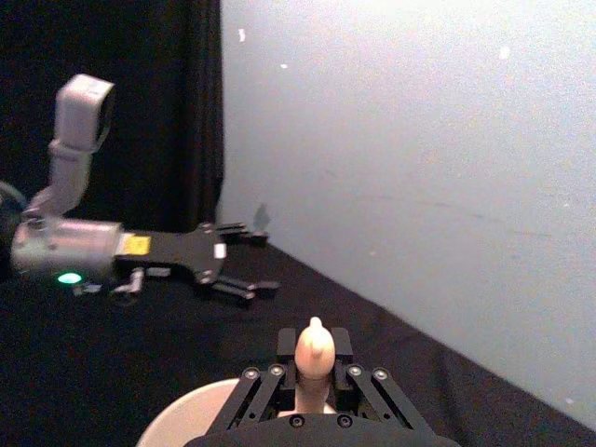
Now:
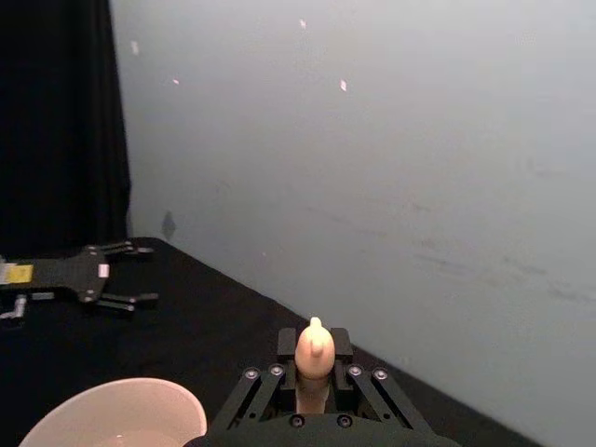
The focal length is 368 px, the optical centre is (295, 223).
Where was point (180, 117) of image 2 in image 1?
[285, 103]
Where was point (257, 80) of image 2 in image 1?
[383, 56]
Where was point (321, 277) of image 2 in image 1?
[448, 284]
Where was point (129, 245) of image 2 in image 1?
[243, 227]
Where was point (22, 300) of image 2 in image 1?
[139, 273]
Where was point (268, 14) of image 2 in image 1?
out of view
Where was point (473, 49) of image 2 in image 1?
out of view
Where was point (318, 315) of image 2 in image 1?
[438, 328]
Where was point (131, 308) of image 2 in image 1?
[250, 296]
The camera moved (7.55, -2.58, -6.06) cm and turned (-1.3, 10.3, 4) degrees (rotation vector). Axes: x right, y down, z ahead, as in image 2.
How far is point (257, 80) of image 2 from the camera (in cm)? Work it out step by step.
In image 1: (383, 56)
Lens distortion: small
Corrected for the turn = (383, 56) rotated by (1.3, -10.3, -4) degrees = (304, 46)
Shift in x = 304 - 257 = 47 px
Pixels from centre = 304 - 295 = 9 px
Depth = (focal length * move right - pixels from centre * move ahead) / shift = (368 * 7.55 - 9 * (-6.06)) / 47 = (2778.4 - (-54.54)) / 47 = 2832.94 / 47 = 60.3 cm
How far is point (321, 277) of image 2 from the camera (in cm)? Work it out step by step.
In image 1: (448, 284)
Lens distortion: small
Corrected for the turn = (448, 284) rotated by (1.3, -10.3, -4) degrees = (378, 264)
Shift in x = 378 - 321 = 57 px
Pixels from centre = 378 - 295 = 83 px
Depth = (focal length * move right - pixels from centre * move ahead) / shift = (368 * 7.55 - 83 * (-6.06)) / 57 = (2778.4 - (-502.98)) / 57 = 3281.38 / 57 = 57.6 cm
